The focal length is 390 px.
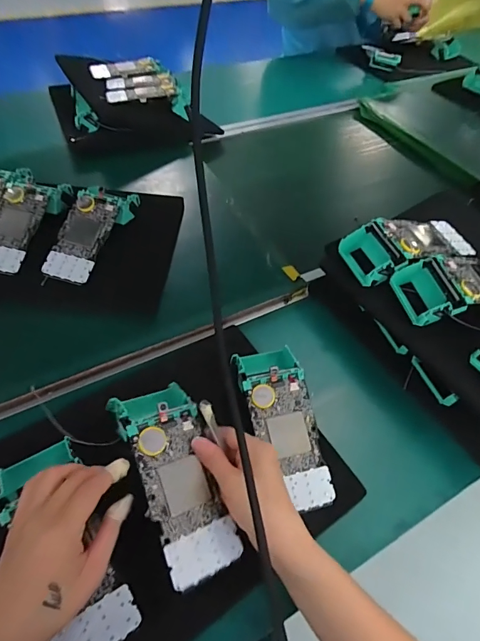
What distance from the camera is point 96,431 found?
0.467 metres

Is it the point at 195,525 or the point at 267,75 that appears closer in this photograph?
the point at 195,525

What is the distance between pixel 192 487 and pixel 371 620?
0.558ft

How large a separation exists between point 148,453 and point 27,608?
127 millimetres

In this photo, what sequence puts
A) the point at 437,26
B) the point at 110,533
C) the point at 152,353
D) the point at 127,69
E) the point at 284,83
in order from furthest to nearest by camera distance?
the point at 437,26
the point at 284,83
the point at 127,69
the point at 152,353
the point at 110,533

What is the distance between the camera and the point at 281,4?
1.079m

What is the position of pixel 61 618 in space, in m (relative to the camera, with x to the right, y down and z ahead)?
(-0.123, 0.204, 0.271)

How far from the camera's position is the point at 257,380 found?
421 millimetres

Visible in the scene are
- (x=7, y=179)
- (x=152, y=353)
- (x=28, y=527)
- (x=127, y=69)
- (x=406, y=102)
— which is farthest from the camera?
(x=406, y=102)

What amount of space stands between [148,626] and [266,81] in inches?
51.53

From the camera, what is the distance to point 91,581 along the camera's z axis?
288 mm

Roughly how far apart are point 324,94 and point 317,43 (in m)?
0.462

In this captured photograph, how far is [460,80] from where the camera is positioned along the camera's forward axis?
40.64 inches

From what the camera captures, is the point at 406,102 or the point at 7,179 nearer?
the point at 7,179

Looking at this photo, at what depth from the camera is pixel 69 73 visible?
81.9 centimetres

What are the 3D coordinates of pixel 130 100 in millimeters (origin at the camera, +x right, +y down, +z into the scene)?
(-208, -417, 747)

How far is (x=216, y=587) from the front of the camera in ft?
1.144

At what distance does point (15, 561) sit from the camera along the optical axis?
0.899 ft

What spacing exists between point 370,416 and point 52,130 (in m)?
0.783

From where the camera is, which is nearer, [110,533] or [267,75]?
[110,533]

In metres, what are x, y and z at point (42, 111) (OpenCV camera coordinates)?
(-0.417, -0.441, 0.836)

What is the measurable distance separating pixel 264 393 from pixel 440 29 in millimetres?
2009

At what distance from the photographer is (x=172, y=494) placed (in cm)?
33.6
